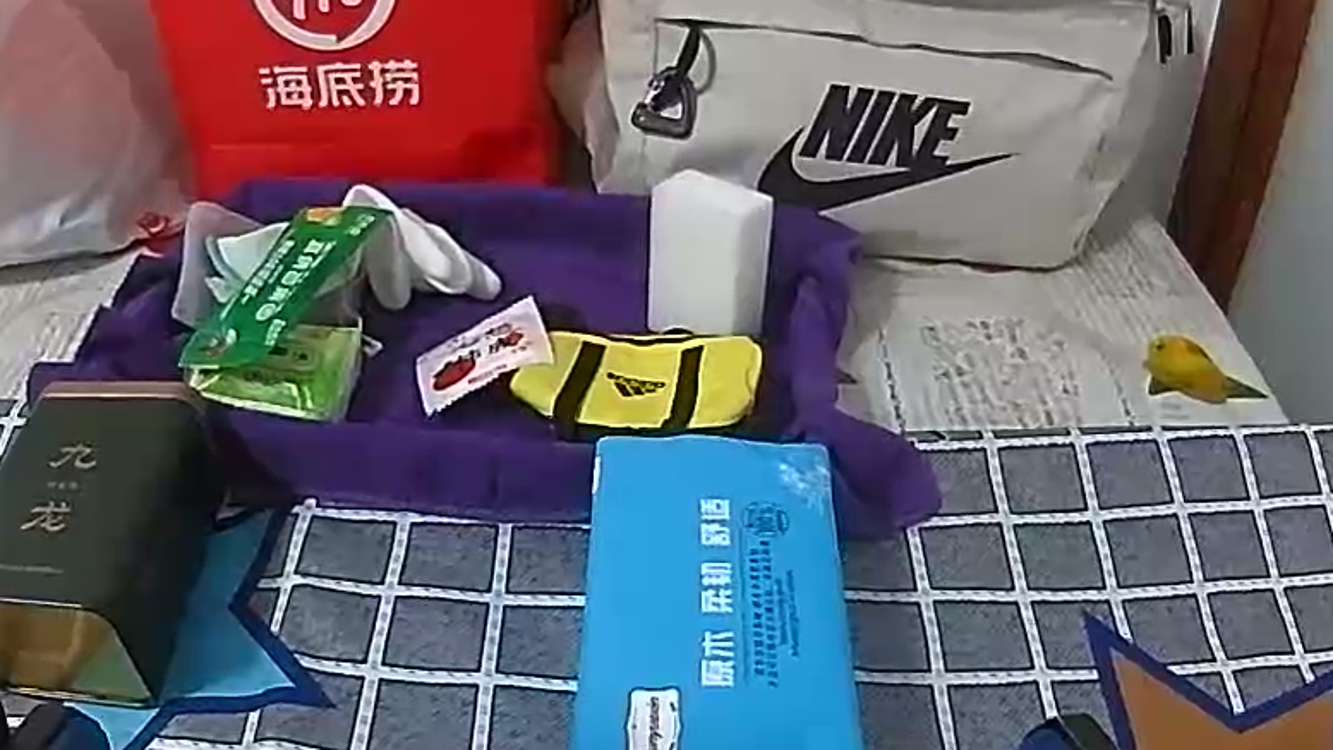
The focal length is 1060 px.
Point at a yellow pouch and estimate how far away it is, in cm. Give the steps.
Location: (639, 381)
Opposite edges: (506, 381), (757, 388)
Span in pixels = sqrt((757 - 506)^2 + (388 - 381)^2) = 251 px
Actual span ≈ 10.8 cm
Depth = focal length * actual span / span in pixels = 1060 * 10.8 / 251 = 45.6 cm
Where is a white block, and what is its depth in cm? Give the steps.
Location: (711, 253)
Opposite edges: (649, 251), (769, 254)
Span in pixels = sqrt((769 - 649)^2 + (254 - 251)^2) = 120 px
Actual span ≈ 5.7 cm
Depth = focal length * actual span / span in pixels = 1060 * 5.7 / 120 = 50.4 cm
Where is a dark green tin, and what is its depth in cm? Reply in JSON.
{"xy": [86, 550], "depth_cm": 34.9}
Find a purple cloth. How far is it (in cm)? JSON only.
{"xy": [373, 448], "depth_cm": 42.5}
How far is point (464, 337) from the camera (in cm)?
51.1
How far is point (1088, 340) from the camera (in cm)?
52.3
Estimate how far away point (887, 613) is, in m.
0.39
